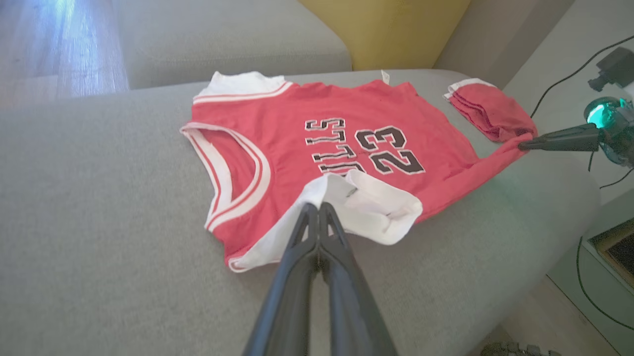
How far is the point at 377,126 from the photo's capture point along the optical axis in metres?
0.380

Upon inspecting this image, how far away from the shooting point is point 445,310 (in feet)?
0.846

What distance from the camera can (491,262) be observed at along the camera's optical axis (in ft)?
1.003

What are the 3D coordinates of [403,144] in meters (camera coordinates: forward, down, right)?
(0.368, -0.068, 0.132)

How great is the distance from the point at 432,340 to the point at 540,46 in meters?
1.044

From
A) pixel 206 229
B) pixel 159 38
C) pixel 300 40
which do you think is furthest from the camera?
pixel 300 40

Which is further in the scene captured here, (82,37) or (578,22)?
(82,37)

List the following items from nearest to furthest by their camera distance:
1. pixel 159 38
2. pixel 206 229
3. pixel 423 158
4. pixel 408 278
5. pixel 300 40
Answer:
1. pixel 206 229
2. pixel 408 278
3. pixel 423 158
4. pixel 159 38
5. pixel 300 40

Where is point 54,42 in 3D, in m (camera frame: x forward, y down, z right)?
(0.967, -0.638, -1.141)

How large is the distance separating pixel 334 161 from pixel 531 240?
31.9 centimetres

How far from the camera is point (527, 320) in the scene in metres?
0.643

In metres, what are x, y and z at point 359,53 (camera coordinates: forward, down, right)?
(0.729, -0.413, 0.130)

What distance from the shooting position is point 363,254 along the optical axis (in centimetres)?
25.9

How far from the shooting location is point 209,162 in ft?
0.908

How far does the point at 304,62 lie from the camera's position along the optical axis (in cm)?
61.8

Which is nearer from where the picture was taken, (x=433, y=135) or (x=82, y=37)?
(x=433, y=135)

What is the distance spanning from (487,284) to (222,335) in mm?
302

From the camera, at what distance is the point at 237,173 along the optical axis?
10.87 inches

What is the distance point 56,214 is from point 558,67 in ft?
4.077

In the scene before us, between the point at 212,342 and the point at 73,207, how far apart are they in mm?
187

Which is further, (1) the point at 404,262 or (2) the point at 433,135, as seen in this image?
(2) the point at 433,135

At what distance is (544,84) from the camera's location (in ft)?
2.601

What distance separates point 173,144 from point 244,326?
0.732ft
